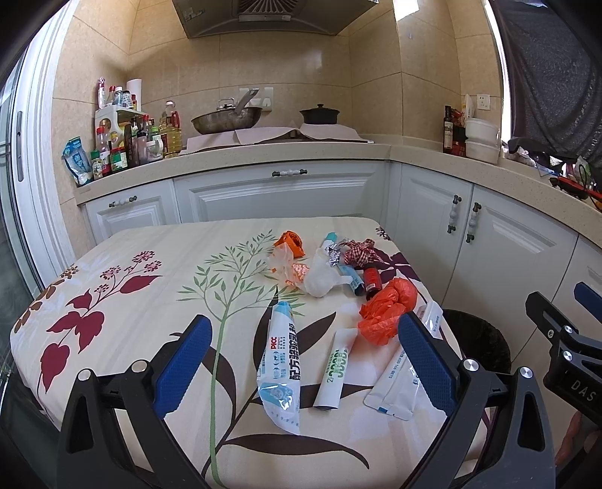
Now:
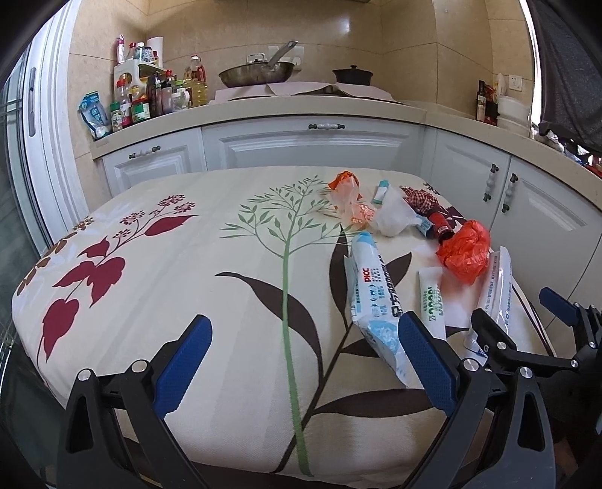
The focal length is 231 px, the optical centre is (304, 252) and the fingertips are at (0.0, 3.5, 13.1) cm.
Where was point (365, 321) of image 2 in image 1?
[263, 383]
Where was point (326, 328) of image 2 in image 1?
[242, 382]
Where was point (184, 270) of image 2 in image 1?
[148, 328]
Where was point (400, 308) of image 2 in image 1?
[297, 372]
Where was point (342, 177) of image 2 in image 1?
[284, 237]
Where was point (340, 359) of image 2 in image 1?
[249, 407]
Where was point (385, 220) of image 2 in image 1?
[311, 284]
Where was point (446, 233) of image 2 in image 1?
[373, 291]
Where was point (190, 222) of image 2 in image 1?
[156, 282]
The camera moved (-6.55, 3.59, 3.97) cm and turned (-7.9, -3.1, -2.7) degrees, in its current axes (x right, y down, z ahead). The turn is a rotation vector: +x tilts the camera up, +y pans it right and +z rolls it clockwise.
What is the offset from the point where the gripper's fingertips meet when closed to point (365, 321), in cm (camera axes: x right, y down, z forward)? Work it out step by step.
In image 1: (263, 383)
Lens distortion: too large to triangulate
Estimated depth ~ 13.3 cm
Right of the camera ~ 3.7 cm
Down from the camera ~ 4.2 cm
From the fingertips = (right, down, depth) - fingertips = (3.7, 4.2, 13.3) - (0.0, 3.5, 13.1) = (3.7, 0.7, 0.2) cm
Between the fingers? maybe
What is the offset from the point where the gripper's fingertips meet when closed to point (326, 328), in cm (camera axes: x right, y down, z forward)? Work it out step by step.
In image 1: (242, 382)
Lens distortion: too large to triangulate
Estimated depth ~ 15.7 cm
Right of the camera ~ 1.5 cm
Down from the camera ~ 5.4 cm
From the fingertips = (right, down, depth) - fingertips = (1.5, 5.4, 15.7) - (0.0, 3.5, 13.1) = (1.5, 1.9, 2.6) cm
Between the fingers? no
